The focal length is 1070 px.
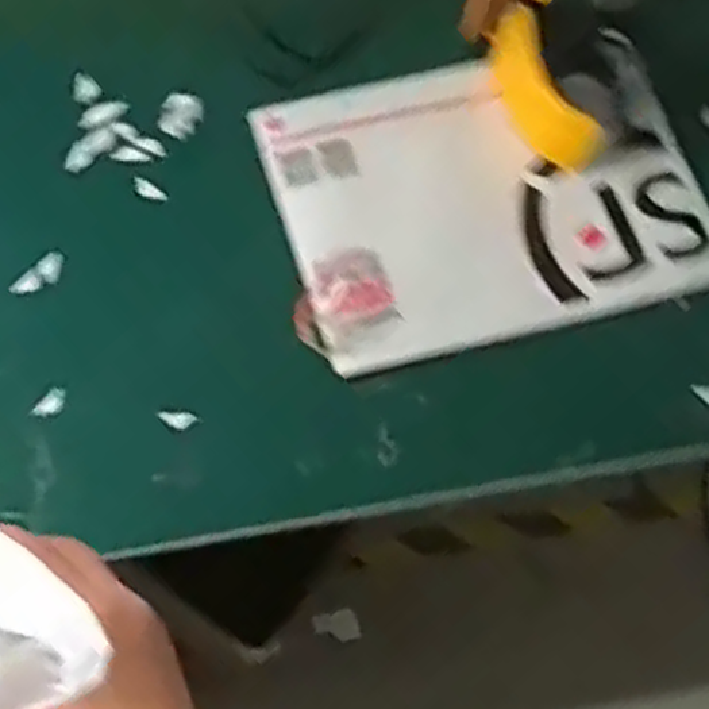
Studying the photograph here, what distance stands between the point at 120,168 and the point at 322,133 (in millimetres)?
164

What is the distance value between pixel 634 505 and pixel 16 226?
0.950 meters

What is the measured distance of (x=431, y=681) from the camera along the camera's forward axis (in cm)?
144.3

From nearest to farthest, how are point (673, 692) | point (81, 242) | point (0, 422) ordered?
point (0, 422), point (81, 242), point (673, 692)

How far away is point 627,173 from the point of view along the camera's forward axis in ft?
2.912

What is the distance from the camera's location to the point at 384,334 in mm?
804

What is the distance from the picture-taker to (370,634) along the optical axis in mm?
1464

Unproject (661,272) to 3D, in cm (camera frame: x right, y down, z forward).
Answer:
(23.6, -6.3, 85.7)

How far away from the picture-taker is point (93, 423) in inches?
30.84

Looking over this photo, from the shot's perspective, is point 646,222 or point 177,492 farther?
point 646,222

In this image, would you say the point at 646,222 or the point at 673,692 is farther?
the point at 673,692

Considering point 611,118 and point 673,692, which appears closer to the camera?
point 611,118

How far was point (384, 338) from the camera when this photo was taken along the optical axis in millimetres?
803

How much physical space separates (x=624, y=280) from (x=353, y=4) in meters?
0.563

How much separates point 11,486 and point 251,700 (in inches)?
31.42

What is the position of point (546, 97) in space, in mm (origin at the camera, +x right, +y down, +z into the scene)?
(153, -205, 893)

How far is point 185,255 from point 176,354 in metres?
0.081

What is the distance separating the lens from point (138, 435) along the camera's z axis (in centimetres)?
79.8

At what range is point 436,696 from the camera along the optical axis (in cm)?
143.7

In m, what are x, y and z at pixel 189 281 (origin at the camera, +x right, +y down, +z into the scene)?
(-0.133, -0.059, 0.857)

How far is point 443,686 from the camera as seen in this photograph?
1440 mm

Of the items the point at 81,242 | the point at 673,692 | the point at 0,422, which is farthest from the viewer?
the point at 673,692

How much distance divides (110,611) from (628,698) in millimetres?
1115
